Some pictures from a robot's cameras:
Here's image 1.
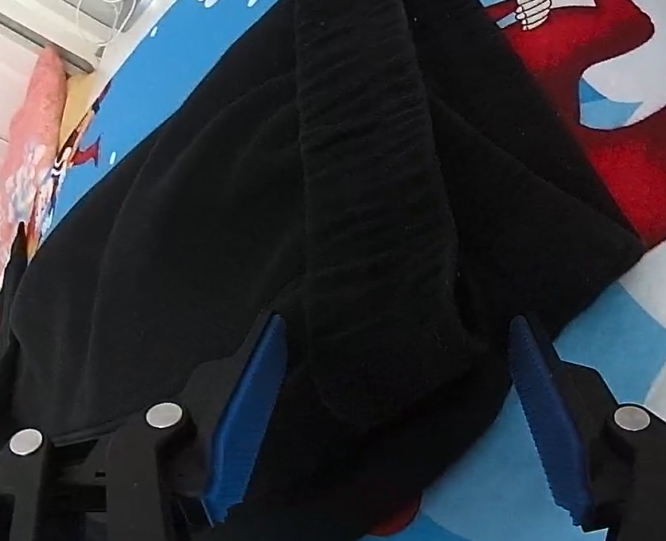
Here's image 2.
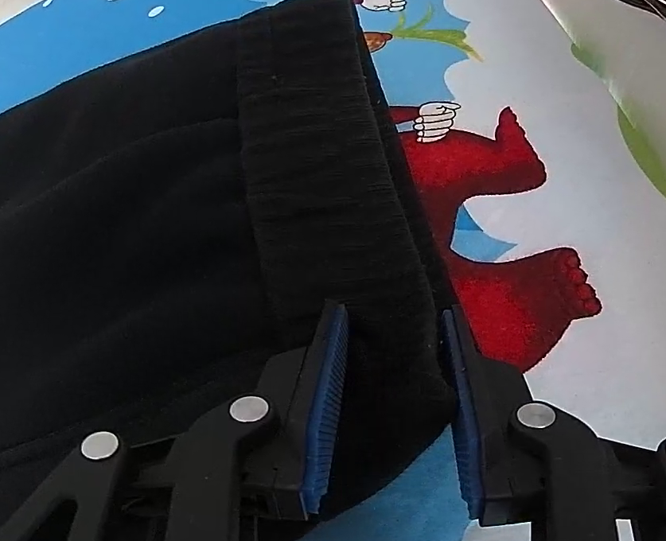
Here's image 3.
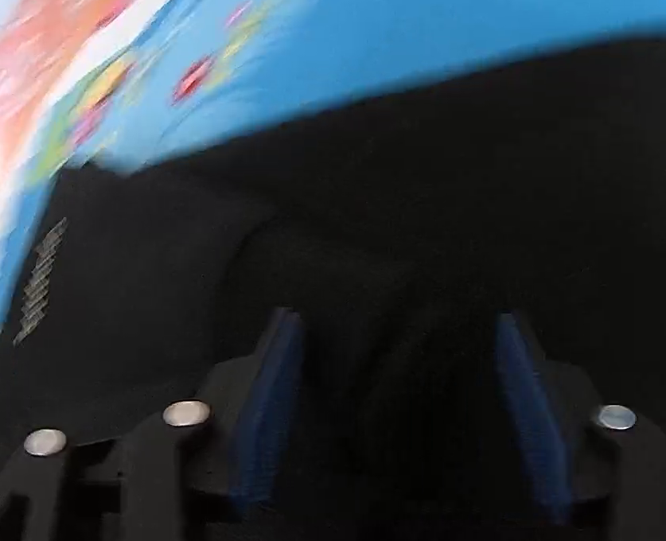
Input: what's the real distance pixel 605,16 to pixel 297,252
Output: 0.162 m.
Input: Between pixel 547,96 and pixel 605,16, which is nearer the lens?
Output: Pixel 547,96.
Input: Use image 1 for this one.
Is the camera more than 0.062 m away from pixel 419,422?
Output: Yes.
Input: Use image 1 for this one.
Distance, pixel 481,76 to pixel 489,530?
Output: 0.151 m.
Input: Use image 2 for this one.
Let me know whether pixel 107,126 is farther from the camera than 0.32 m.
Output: No.
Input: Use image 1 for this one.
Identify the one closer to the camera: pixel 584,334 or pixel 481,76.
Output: Pixel 584,334.
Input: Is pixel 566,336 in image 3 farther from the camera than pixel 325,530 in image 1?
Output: No.
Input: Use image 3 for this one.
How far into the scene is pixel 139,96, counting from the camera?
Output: 0.381 m.
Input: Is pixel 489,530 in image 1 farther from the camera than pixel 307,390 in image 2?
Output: Yes.
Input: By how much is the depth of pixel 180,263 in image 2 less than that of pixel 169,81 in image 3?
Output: 0.206 m.
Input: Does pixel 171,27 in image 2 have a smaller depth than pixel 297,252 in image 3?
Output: No.
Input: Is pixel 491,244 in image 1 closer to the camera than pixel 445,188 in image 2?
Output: Yes.
